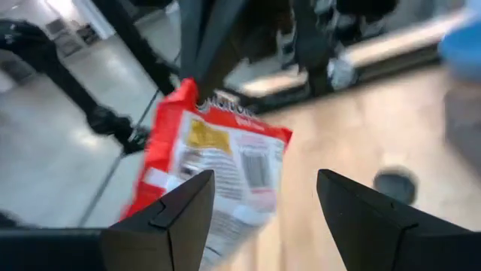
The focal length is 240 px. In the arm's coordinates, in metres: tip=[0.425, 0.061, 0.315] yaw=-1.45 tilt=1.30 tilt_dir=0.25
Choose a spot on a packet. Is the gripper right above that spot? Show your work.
Packet: pixel (218, 162)
Spot straight below the gripper: below the image
Error right in the image ≈ -0.023 m
Error up in the image ≈ 0.017 m
Image right, in the arm's axes = (cos(yaw), sin(yaw)) = (cos(-1.45), sin(-1.45)) = (0.121, -0.993)
Image up, in the arm's axes = (-sin(yaw), cos(yaw)) = (0.993, 0.121)
Move = error right × image right + error up × image up = -0.023 × (0.121, -0.993) + 0.017 × (0.993, 0.121) = (0.014, 0.025) m
Goal = tip + move = (0.425, 0.061) + (0.014, 0.025) = (0.439, 0.086) m
Length of the move = √(0.014² + 0.025²) = 0.029 m
Lined up (within 0.02 m)? 0.029 ≥ 0.02, so no
